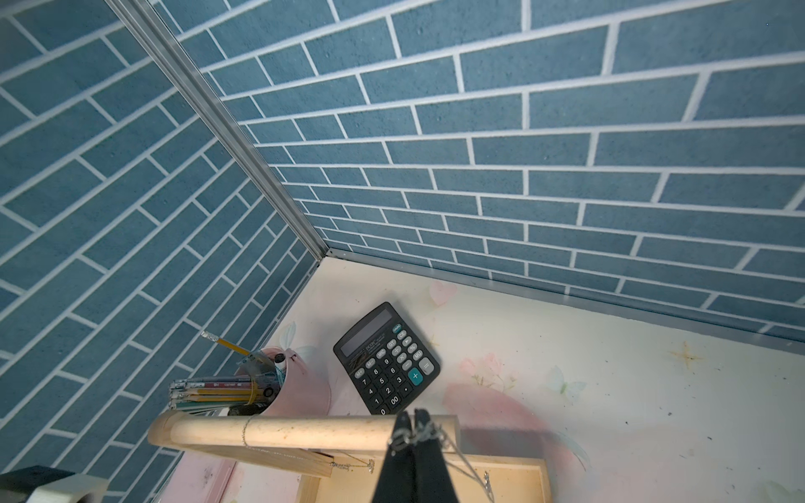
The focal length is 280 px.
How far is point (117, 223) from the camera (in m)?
0.406
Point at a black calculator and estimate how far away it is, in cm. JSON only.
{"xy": [390, 364], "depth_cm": 44.4}
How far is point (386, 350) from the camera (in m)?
0.457
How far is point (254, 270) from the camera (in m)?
0.594
